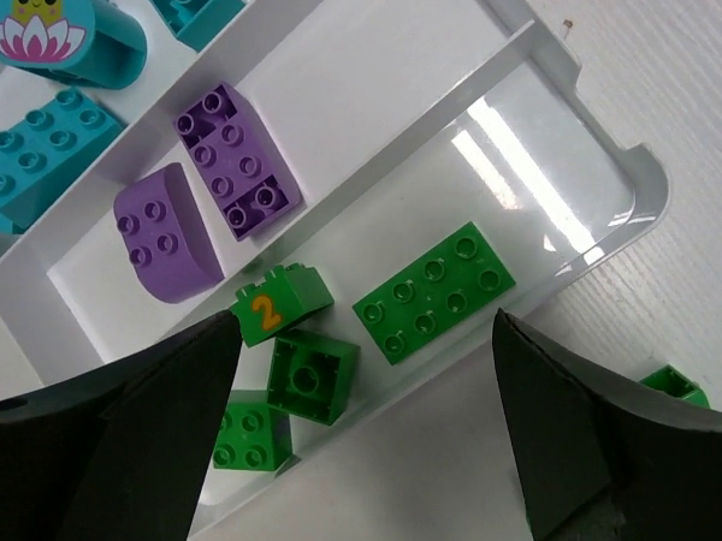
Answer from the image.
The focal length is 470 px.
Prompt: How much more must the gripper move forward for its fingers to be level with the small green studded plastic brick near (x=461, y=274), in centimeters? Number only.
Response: 3.9

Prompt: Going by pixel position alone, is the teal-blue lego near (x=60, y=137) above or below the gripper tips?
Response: Above

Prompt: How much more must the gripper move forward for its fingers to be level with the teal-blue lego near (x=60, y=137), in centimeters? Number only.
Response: 10.0

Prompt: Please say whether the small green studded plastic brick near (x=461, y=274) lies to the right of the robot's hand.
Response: Yes

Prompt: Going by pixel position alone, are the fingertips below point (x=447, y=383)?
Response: No

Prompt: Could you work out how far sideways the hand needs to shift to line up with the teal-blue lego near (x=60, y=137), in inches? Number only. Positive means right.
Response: -5.7

